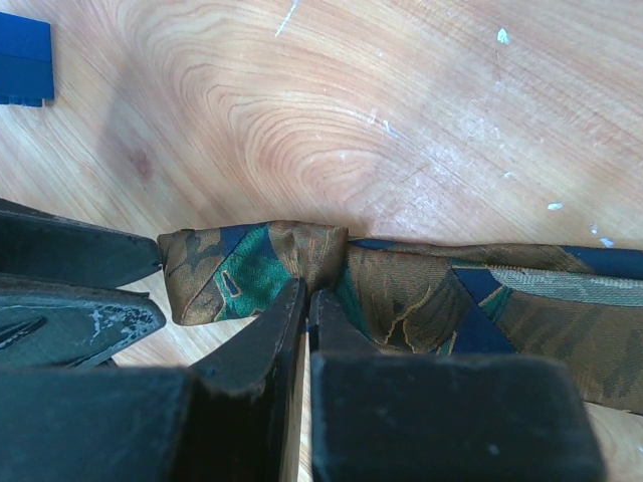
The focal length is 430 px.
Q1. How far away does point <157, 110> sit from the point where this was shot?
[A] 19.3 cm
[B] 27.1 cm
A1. [A] 19.3 cm

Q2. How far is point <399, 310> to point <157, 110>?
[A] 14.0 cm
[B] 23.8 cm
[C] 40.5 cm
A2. [A] 14.0 cm

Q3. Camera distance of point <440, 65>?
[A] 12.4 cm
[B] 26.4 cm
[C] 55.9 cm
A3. [A] 12.4 cm

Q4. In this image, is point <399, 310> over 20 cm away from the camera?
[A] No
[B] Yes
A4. [A] No

